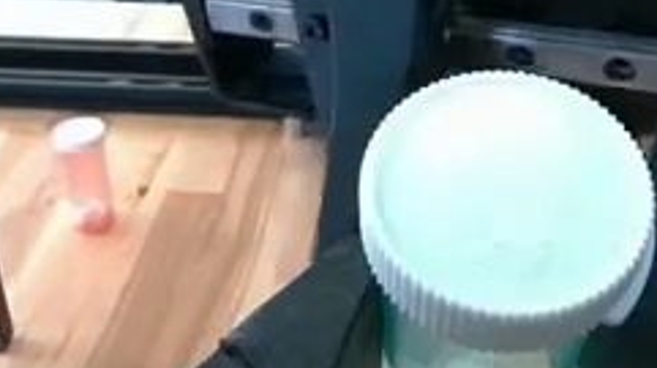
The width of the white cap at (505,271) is 0.028 meters.
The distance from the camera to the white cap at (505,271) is 0.082 meters.
